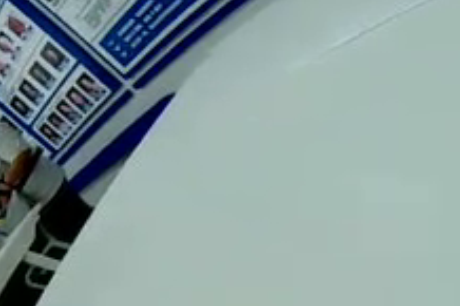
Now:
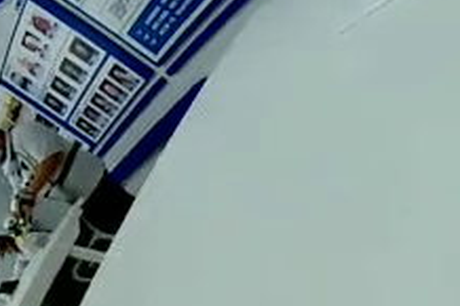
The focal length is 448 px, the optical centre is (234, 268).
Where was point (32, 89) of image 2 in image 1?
[0, 90]
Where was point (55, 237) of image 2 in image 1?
[11, 241]
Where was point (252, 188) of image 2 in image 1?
[207, 207]
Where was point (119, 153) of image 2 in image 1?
[79, 162]
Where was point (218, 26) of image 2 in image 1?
[189, 44]
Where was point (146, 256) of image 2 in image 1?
[103, 258]
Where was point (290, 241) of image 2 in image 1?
[238, 257]
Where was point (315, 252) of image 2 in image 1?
[260, 268]
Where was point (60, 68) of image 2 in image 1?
[29, 72]
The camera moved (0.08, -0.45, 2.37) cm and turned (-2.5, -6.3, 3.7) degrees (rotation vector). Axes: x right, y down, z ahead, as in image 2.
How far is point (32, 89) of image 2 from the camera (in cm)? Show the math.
Same point in image 1: (0, 90)
Lens distortion: too large to triangulate
Depth ≈ 314.5 cm
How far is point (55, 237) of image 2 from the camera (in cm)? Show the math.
Same point in image 1: (11, 241)
Lens distortion: too large to triangulate
Depth ≈ 205.8 cm
